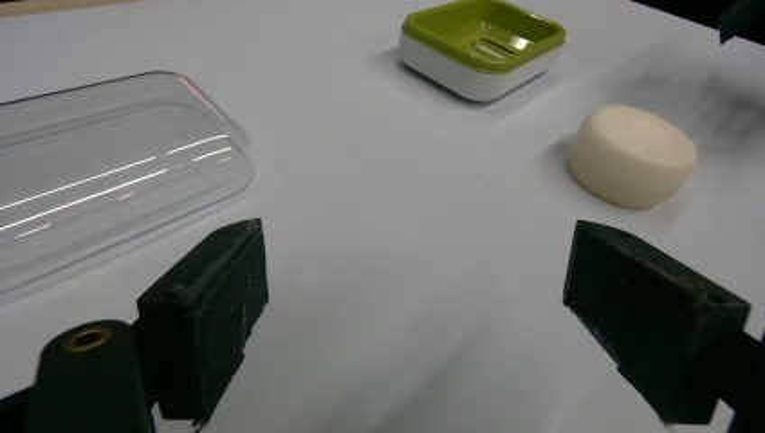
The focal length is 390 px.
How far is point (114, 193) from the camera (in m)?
0.192
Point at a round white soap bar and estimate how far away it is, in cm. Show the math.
Pixel: (634, 156)
Opposite edges: (579, 128), (679, 185)
Apparent span = sqrt((679 - 579)**2 + (185 - 128)**2) = 115 px
Actual span ~ 6.3 cm
Depth = focal length * actual span / apparent span = 390 * 6.3 / 115 = 21.4 cm
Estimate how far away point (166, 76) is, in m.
0.262
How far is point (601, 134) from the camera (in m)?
0.227
